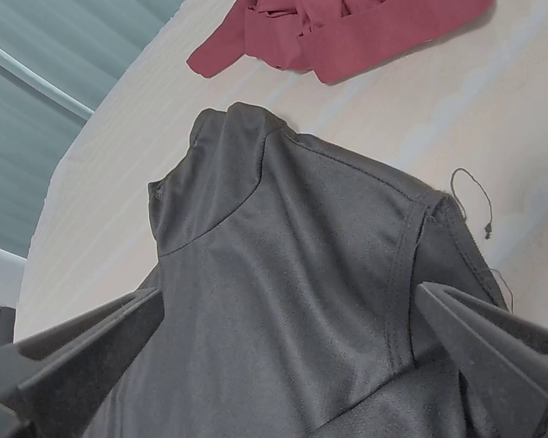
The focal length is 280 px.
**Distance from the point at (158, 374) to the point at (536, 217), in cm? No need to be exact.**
~29 cm

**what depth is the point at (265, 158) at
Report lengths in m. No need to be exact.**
~0.21 m

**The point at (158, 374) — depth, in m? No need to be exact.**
~0.23 m

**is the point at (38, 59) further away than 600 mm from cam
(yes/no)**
yes

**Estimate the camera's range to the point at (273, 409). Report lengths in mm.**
~158 mm

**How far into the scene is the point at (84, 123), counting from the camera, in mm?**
~1356 mm

